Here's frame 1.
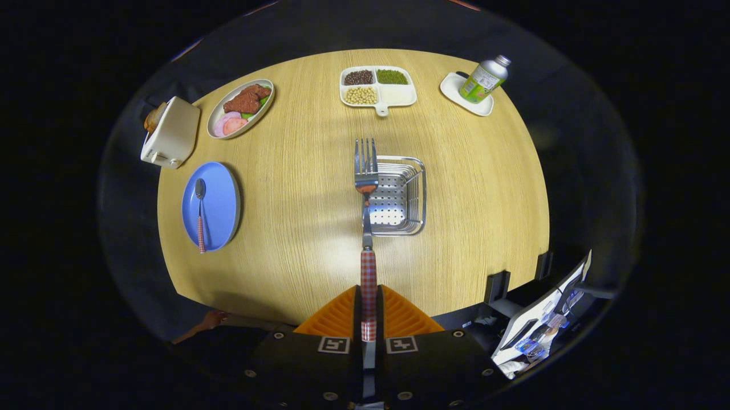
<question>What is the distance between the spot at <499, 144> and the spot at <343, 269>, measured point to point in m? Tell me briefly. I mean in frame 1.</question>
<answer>My estimate is 0.418 m.</answer>
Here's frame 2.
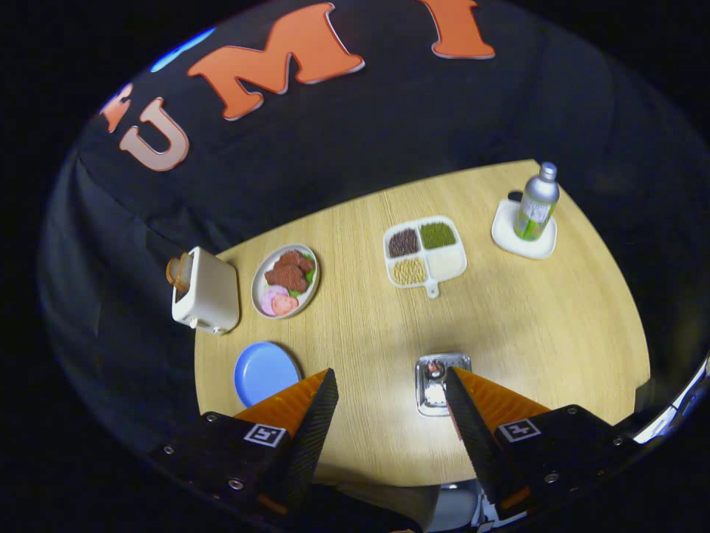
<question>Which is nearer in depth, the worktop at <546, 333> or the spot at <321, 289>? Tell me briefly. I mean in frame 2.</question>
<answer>Looks like the worktop at <546, 333>.</answer>
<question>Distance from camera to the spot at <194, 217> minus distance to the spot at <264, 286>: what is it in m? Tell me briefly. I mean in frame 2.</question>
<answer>The spot at <194, 217> is farther by 0.113 m.</answer>
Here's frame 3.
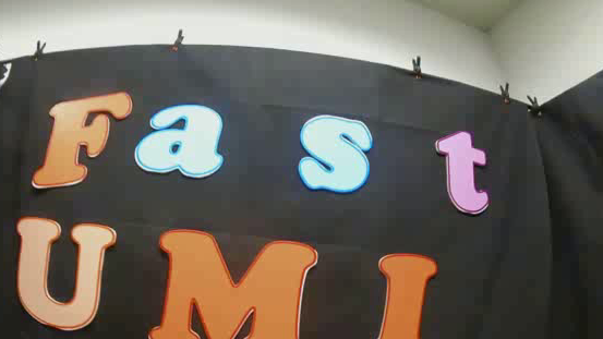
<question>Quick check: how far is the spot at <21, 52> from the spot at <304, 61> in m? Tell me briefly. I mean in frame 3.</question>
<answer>Roughly 1.279 m.</answer>
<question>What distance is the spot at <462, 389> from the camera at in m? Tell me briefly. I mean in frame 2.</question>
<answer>Looks like 0.098 m.</answer>
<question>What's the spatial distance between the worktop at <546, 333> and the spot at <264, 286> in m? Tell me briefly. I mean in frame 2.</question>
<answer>About 0.604 m.</answer>
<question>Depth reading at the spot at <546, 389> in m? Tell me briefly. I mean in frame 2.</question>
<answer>I'd estimate 0.234 m.</answer>
